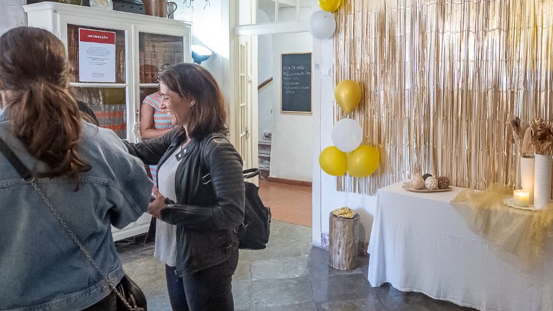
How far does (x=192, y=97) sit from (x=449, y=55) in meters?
2.21

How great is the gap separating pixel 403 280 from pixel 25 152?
2.58 m

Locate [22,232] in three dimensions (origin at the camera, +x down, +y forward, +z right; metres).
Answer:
(0.16, 1.23, -0.55)

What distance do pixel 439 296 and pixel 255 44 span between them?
313 centimetres

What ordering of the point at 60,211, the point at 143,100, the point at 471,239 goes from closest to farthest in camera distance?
1. the point at 60,211
2. the point at 471,239
3. the point at 143,100

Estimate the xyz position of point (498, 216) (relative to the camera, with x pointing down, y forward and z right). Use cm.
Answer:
(37, 270, 132)

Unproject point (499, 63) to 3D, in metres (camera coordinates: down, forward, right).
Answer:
(-0.62, 3.03, 1.53)

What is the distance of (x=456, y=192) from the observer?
317cm

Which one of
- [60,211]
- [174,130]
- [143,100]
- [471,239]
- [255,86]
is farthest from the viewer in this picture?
[255,86]

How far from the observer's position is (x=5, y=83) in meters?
1.26

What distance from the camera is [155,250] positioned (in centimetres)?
190

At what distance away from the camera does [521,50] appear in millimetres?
2915

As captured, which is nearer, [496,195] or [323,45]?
[496,195]

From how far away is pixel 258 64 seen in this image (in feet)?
21.7

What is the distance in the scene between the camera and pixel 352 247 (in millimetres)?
3733

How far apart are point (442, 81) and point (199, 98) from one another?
2.18m

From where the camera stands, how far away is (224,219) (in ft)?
5.50

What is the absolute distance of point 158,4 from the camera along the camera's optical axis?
14.5 feet

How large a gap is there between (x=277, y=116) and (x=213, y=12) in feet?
7.56

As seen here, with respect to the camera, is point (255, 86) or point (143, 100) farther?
point (255, 86)

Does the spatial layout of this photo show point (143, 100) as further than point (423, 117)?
Yes

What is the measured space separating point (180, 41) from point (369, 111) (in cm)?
196

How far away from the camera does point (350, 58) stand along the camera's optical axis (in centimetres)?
377
